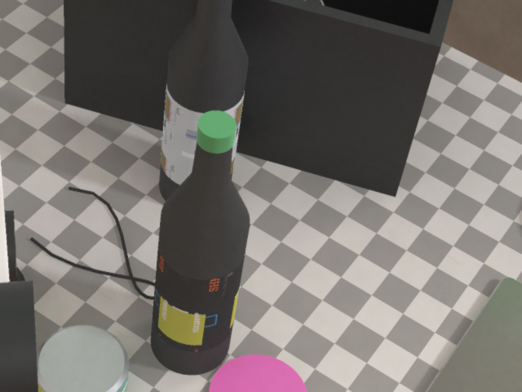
In this image, the depth of the surface at (x=409, y=20) is roughly 1.47 meters.
The camera sees the bottle seen at (x=201, y=256) at a depth of 1.02 meters.
The image puts the surface at (x=257, y=2) at a depth of 1.19 meters.
The range from the camera to the surface at (x=519, y=158) is 1.39 meters.
